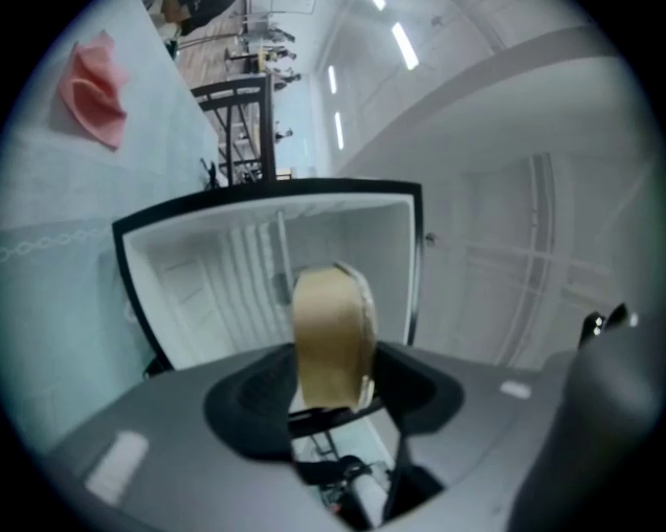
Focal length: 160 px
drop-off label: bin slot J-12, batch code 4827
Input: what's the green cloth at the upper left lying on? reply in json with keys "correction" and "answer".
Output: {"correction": "the cloth is pink, not green", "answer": "a pale, light bluish surface"}
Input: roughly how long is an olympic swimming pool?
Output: 50 metres
Input: camera to the spot at pixel (250, 242) distance pls
Measure in cm. Answer in JSON.
Output: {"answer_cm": 33.8}
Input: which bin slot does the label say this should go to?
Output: the label says it should go to bin slot J-12.
Input: what's the gap in depth from the spot at pixel (241, 192) to the spot at pixel (206, 286)
Measure in cm. Answer in JSON.
Output: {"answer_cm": 16.4}
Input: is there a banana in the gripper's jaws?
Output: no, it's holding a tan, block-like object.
Input: how far past the container at (331, 331) is the spot at pixel (309, 237), depth-wise
Measure in cm. Answer in JSON.
Output: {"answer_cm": 29.4}
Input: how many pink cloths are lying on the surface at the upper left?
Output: just one
